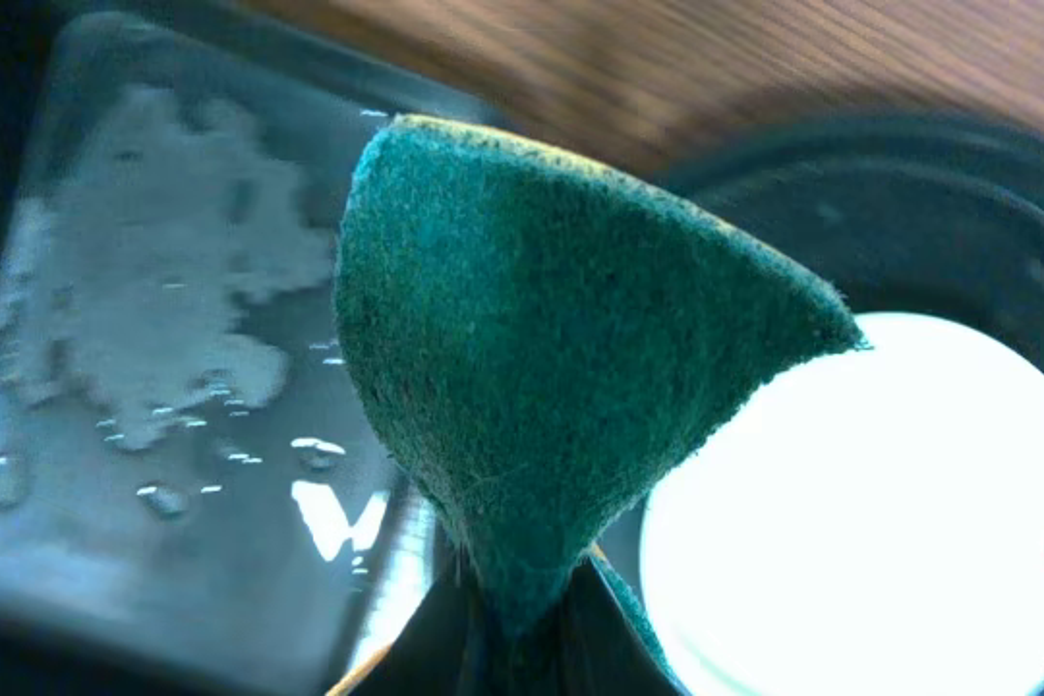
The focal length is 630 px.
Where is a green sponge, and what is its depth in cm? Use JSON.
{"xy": [553, 368], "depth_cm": 7.0}
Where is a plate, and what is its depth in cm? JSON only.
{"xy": [863, 505], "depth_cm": 27.3}
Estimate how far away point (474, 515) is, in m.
0.075
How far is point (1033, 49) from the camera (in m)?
0.261
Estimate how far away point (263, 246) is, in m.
0.247
